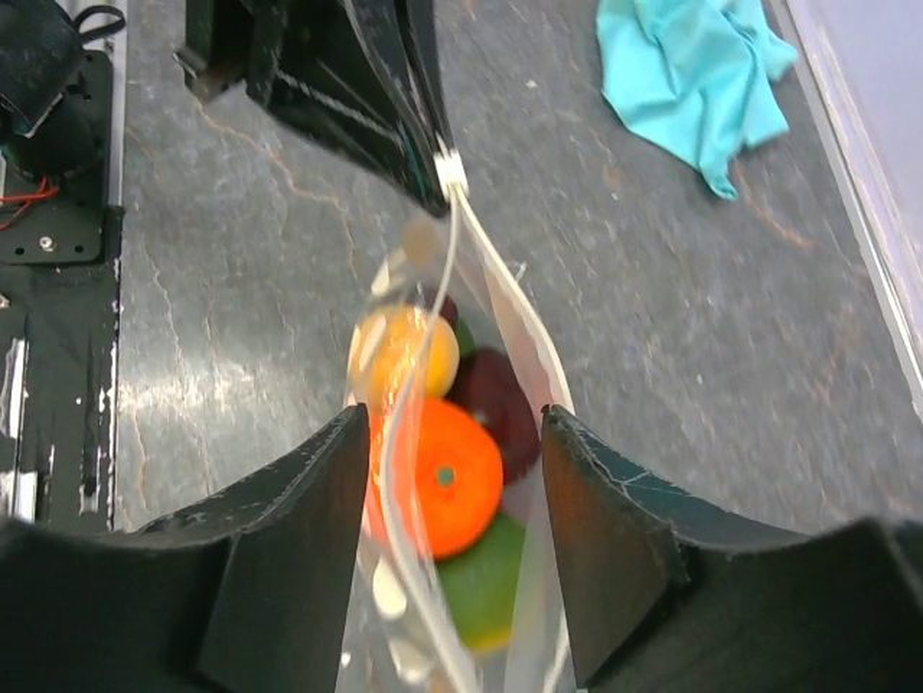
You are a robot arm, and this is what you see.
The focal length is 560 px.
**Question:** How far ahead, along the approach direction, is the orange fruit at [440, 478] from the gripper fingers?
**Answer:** 0.039 m

